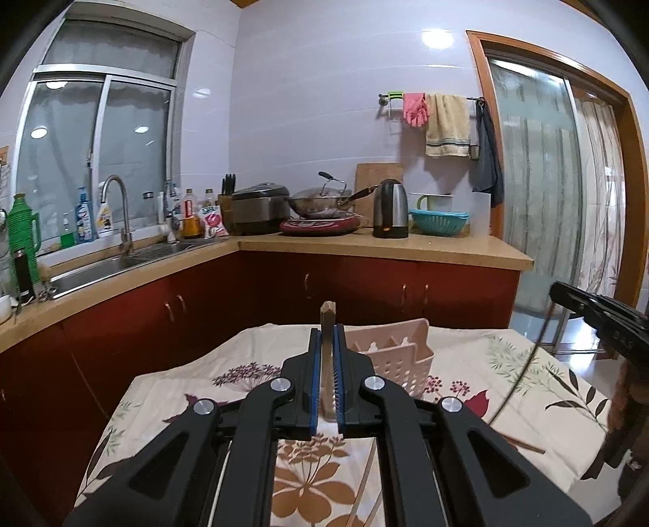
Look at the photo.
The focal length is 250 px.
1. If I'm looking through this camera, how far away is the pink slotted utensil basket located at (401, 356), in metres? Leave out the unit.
0.333
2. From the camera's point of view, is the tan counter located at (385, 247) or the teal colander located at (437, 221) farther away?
teal colander
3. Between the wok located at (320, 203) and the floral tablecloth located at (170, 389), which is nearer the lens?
floral tablecloth
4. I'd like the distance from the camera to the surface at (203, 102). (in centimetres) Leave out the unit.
123.5
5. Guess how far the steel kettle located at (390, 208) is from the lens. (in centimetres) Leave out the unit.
89.4
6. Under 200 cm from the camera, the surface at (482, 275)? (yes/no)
Yes.
